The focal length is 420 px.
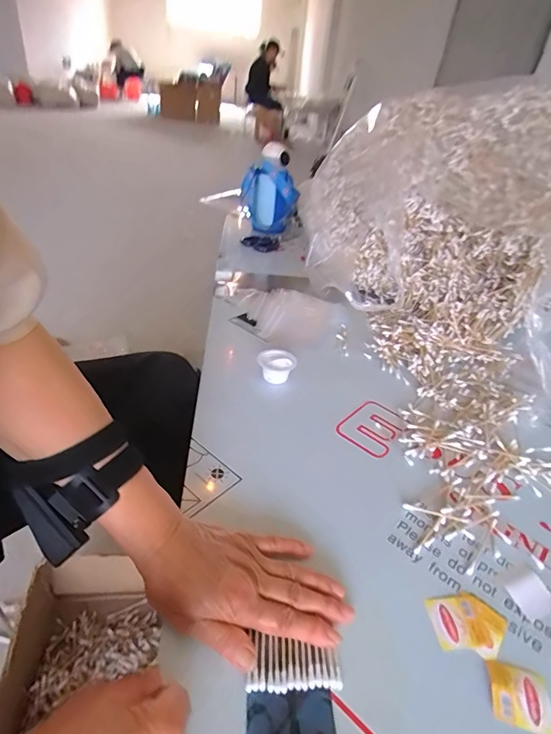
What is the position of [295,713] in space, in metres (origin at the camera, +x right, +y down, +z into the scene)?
(0.013, 0.238, 0.291)

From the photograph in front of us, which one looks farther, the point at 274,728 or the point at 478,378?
the point at 478,378

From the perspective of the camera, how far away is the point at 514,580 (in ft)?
1.262

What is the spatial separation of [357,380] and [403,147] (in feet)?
1.459

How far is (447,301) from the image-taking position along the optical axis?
0.744 metres

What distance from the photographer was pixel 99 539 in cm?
69.0

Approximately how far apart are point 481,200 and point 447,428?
1.354 ft

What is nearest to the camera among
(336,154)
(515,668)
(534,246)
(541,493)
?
(515,668)

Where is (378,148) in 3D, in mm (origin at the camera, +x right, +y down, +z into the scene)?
(192, -406, 787)

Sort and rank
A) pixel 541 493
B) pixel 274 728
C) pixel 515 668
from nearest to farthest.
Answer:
1. pixel 274 728
2. pixel 515 668
3. pixel 541 493

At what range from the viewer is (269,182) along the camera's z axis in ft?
3.470

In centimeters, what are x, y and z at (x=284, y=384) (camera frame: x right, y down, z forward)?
(1.3, 2.6, 62.2)

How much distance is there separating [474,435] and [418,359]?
15.3 cm

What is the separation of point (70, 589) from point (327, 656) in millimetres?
548

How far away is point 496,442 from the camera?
513mm

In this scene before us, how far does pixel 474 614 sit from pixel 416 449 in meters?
0.185

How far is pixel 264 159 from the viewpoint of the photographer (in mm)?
1052

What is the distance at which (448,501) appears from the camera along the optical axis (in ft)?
1.460

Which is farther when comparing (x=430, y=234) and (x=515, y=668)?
(x=430, y=234)

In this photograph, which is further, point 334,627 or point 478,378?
point 478,378

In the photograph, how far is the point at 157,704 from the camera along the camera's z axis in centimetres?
23.7

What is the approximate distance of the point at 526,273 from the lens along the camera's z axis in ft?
2.130

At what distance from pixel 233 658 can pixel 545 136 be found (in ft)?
2.619
